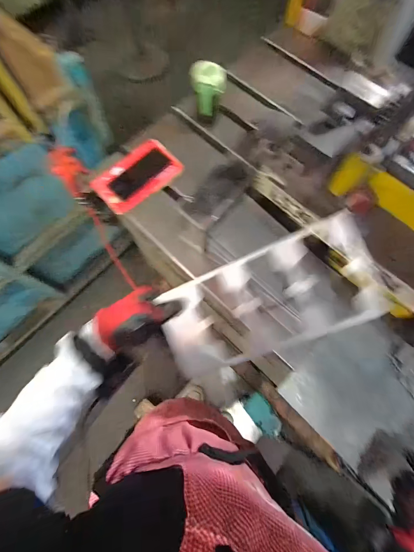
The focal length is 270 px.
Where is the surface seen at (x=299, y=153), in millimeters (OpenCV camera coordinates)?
(180, -237, 526)

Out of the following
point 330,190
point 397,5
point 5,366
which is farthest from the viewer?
point 5,366

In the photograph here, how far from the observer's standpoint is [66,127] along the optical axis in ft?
2.739

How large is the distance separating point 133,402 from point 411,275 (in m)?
1.251

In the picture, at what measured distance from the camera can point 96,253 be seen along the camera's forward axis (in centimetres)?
148.3

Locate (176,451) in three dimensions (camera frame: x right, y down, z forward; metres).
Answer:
(-0.045, 0.263, 0.406)

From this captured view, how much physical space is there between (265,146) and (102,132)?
66.8 cm

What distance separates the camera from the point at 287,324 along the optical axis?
329 mm

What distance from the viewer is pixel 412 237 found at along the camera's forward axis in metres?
0.513

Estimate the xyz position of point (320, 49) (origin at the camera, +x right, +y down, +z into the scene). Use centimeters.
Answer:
(38.8, -77.7, 93.0)

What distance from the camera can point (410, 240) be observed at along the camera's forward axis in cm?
51.8

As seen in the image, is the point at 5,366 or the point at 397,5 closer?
the point at 397,5

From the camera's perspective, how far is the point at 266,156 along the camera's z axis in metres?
0.495

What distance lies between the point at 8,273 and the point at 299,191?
1.163 metres

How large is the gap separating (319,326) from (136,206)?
0.512 m

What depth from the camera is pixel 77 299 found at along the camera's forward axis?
162.9 cm

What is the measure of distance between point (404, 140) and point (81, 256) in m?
1.380

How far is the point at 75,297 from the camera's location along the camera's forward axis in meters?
1.598

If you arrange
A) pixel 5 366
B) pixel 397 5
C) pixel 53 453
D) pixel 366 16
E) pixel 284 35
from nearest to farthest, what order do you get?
pixel 53 453
pixel 397 5
pixel 366 16
pixel 284 35
pixel 5 366

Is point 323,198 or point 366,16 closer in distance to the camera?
point 323,198

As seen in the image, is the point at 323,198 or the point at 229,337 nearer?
the point at 229,337

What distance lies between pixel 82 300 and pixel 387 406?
1.580 m

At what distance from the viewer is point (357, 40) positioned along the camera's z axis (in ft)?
2.629
